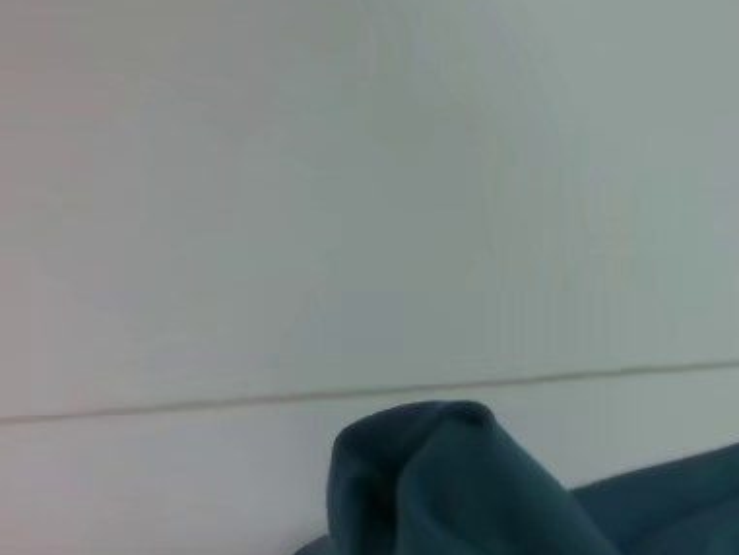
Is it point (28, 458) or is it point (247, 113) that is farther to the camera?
point (247, 113)

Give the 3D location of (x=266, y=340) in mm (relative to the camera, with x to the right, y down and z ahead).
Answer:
(-35, 22, 413)

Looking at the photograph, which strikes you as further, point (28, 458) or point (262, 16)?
point (262, 16)

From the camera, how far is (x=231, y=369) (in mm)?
398

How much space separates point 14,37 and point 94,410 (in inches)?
8.06

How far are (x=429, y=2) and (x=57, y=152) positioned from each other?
0.854 feet

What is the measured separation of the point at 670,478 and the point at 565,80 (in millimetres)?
273

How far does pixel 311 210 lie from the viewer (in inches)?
18.68

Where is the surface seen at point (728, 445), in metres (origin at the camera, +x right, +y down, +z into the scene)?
(0.135, 0.063, 0.439)

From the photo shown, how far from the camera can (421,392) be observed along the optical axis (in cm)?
41.3

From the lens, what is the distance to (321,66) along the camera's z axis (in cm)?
56.0

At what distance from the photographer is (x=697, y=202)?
568mm

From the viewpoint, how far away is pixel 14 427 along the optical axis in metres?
0.358

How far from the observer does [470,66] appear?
23.78 inches

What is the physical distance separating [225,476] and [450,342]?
0.111m

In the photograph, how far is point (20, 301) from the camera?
0.395 meters

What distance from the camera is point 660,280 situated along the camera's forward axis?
50.9cm

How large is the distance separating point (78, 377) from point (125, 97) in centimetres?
15.7

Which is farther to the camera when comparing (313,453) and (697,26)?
(697,26)

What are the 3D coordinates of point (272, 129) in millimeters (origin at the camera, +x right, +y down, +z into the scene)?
(-41, -64, 510)

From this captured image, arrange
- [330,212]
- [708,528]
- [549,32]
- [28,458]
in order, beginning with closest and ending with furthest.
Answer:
[28,458] → [708,528] → [330,212] → [549,32]

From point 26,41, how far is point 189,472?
23.0 cm

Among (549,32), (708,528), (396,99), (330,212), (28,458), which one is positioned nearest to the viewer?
(28,458)
